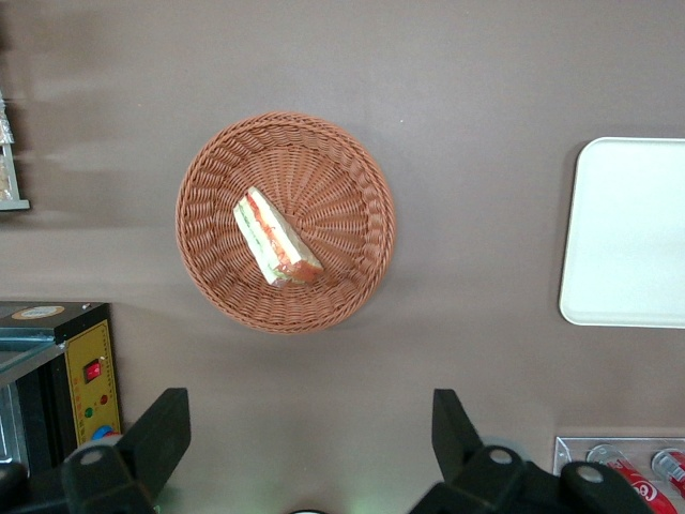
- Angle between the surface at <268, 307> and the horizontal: 52°
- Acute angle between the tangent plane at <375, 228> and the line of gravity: 38°
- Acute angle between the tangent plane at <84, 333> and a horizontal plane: 89°
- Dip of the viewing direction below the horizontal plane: 80°
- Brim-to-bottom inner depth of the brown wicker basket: 1.6 inches
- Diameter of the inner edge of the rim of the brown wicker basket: 10.9 inches
